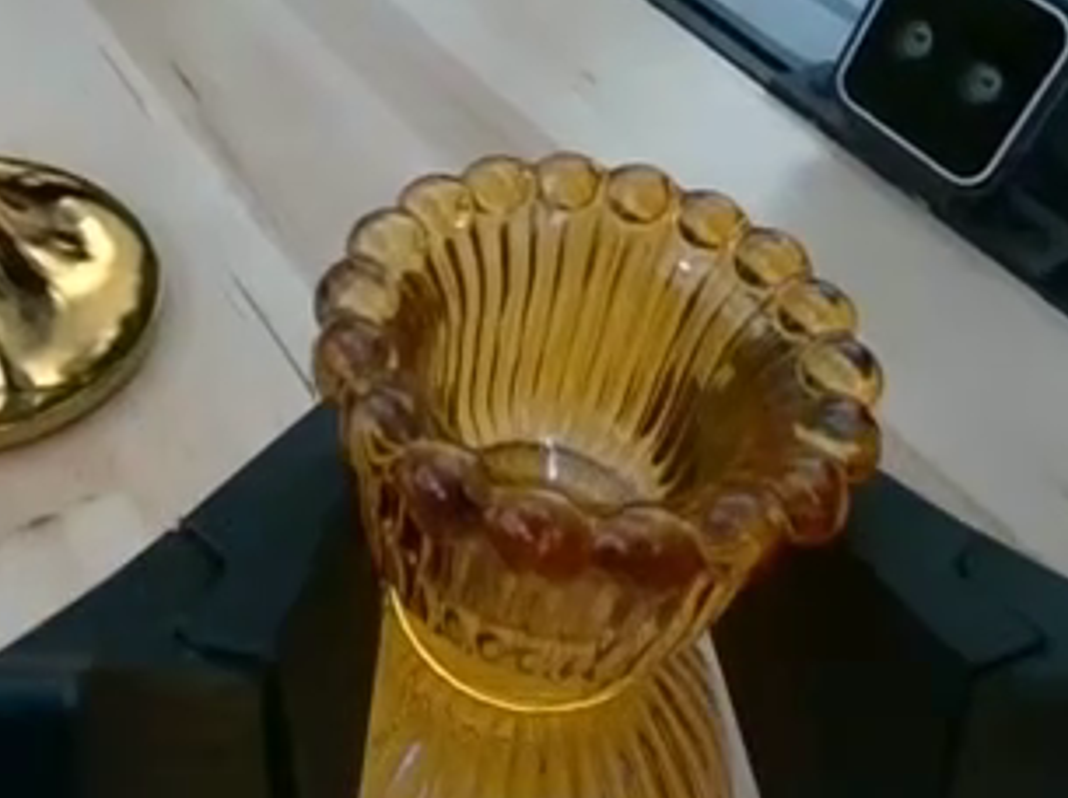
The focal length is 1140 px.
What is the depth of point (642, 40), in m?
0.303
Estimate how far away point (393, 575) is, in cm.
8.7
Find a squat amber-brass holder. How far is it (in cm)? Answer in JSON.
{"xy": [604, 383], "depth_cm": 10.2}
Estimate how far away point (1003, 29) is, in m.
0.227
